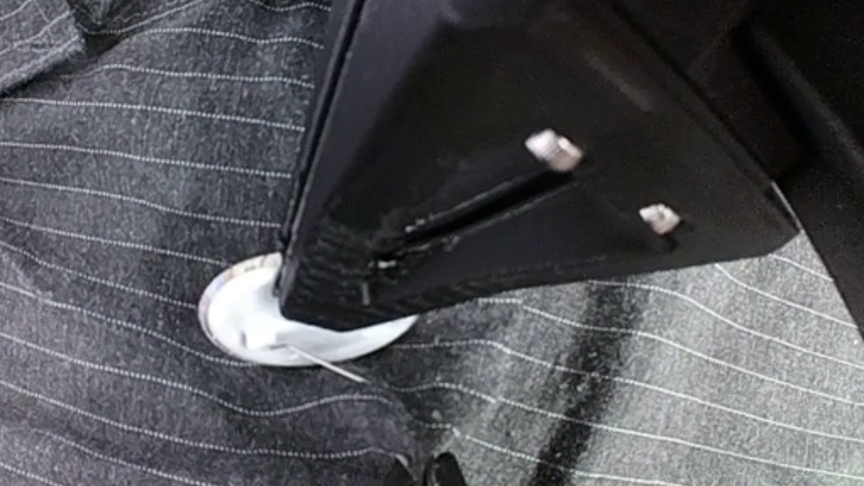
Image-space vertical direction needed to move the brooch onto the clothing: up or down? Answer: up
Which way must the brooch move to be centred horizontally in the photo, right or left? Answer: right
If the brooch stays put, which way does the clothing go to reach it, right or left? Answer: right
